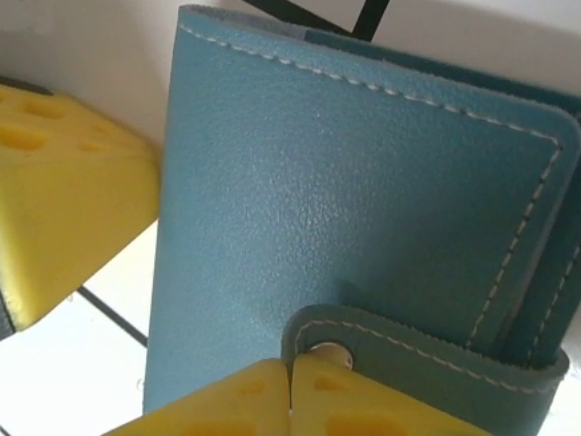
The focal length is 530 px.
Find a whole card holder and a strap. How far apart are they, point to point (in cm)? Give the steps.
Whole card holder: at (359, 189), depth ~ 8.7 cm
Strap: at (438, 368), depth ~ 8.7 cm
Offset across the image ~ 3.3 cm
Depth offset = 8.7 - 8.7 = 0.0 cm
Straight-line distance = sqrt(offset across the image**2 + depth offset**2) = sqrt(3.3**2 + 0.0**2) = 3.3 cm
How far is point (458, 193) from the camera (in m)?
0.079
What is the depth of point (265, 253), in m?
0.099
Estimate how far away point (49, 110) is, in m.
0.123
